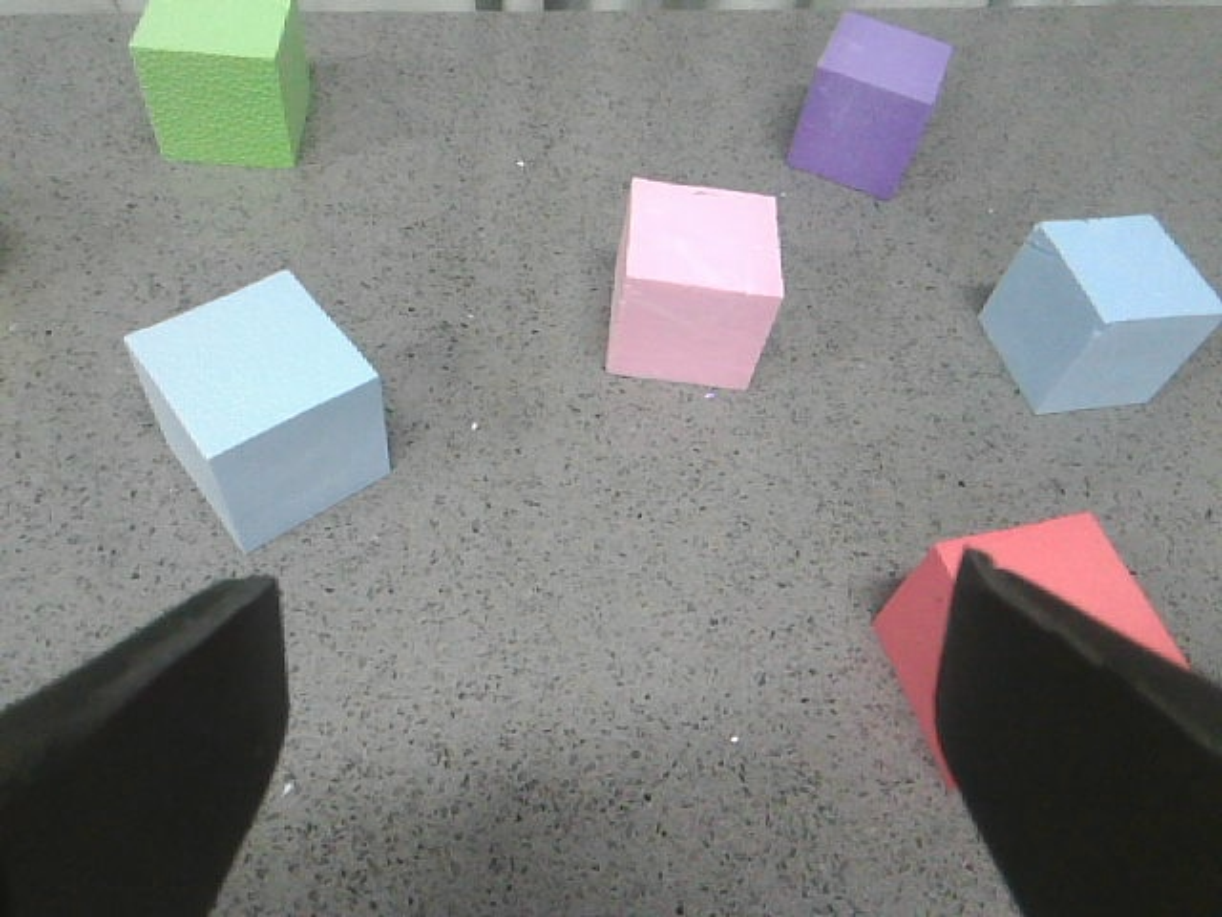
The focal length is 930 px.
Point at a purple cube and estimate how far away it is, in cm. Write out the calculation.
Location: (871, 104)
Edges: (812, 84), (924, 126)
Apparent size = sqrt((924 - 812)**2 + (126 - 84)**2) = 120 px
Actual size ~ 5.9 cm
Distance from the camera = focal length * actual size / apparent size = 930 * 5.9 / 120 = 45.7 cm
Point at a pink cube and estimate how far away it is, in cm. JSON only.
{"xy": [695, 283], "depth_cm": 36.0}
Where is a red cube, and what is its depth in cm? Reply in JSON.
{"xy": [1060, 566], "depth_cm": 30.5}
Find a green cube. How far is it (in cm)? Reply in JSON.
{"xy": [220, 75], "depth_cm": 41.4}
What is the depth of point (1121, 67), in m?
0.614
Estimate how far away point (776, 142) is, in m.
0.519
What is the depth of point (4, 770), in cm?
6.0
